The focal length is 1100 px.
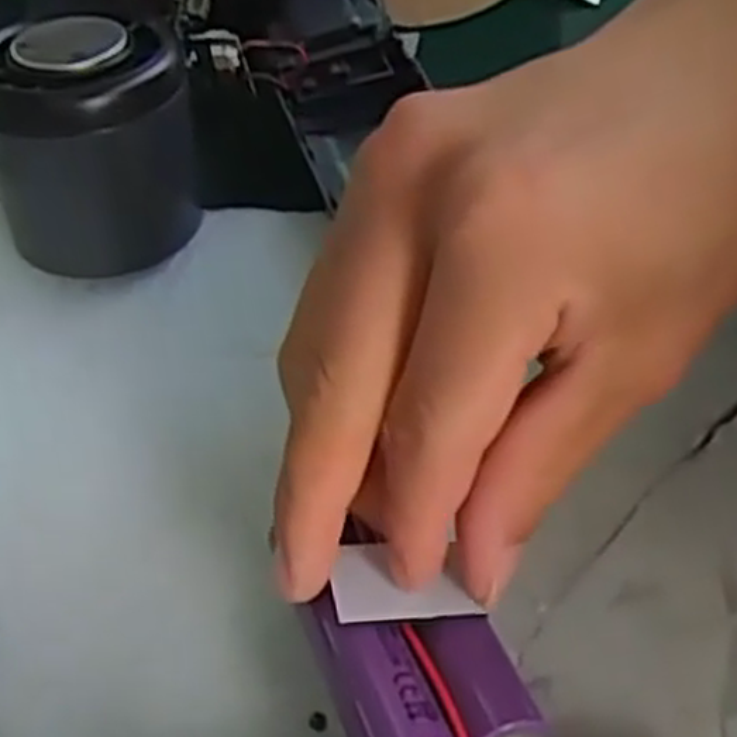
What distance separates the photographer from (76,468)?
26.5 cm

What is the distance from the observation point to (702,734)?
8.98 inches

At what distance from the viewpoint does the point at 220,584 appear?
24.9cm

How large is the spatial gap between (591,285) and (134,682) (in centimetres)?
13.4

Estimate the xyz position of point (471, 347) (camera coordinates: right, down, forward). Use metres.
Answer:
(0.017, -0.003, 0.182)

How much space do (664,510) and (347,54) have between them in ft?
0.54

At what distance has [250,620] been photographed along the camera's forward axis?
0.24 m

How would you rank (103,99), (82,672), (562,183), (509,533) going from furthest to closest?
(103,99) > (82,672) > (509,533) > (562,183)

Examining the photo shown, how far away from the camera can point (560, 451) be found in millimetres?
207

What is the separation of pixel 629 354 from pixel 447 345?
0.04m

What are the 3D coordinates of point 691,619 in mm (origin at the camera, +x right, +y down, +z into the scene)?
(70, 55, 244)

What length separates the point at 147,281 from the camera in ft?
0.97

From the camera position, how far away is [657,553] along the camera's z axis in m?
0.25

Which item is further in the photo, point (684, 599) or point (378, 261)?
point (684, 599)

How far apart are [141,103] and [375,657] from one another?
0.485 ft

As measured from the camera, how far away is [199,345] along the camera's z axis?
28.8cm

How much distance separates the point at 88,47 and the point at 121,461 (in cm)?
11.2

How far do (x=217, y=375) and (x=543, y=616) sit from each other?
10.1cm

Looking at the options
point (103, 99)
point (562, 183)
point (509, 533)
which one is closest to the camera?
point (562, 183)

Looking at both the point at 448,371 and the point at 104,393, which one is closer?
the point at 448,371

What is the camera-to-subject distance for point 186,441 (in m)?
0.27

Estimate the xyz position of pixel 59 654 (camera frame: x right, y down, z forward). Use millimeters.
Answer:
(-70, 65, 243)
